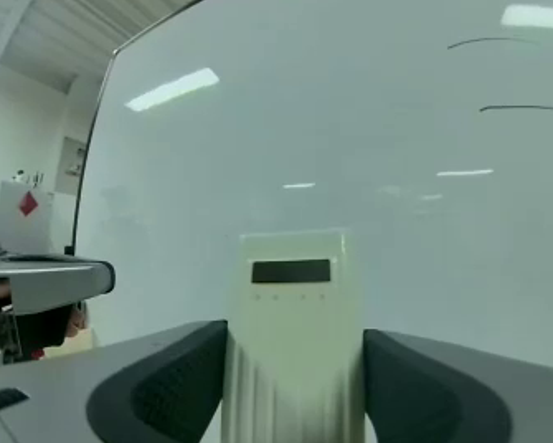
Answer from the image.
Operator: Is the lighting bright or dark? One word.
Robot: Bright
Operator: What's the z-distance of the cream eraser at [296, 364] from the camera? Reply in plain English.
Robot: 0.085 m or so.
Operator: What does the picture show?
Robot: A gripper holds a pale cream object in front of a whiteboard with a few dark marker lines.
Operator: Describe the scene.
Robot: A gripper with dark, padded fingers is holding a pale cream object with a dark rectangular patch in front of a large, glossy whiteboard. The board has a couple of dark curved marks at the upper right and reflects the overhead lights. At the left are a white wall with a red diamond shape, a corrugated ceiling and part of some grey equipment.
